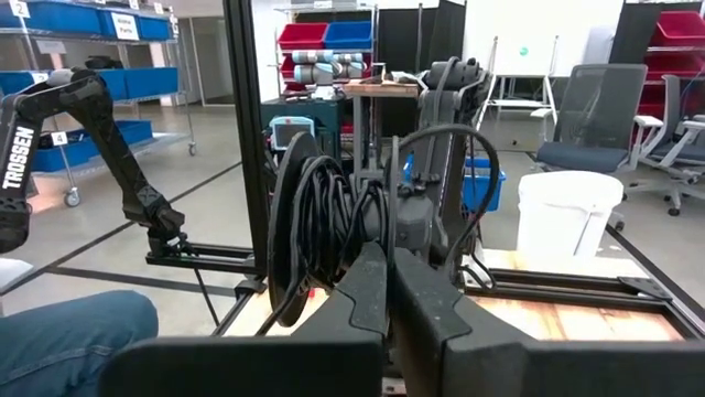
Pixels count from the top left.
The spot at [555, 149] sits 97.5in from the camera.
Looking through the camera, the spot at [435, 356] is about 2.5in away.
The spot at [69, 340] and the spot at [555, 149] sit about 107.5in from each other.
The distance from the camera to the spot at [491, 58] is 161.9in.
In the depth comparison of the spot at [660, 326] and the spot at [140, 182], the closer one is the spot at [660, 326].
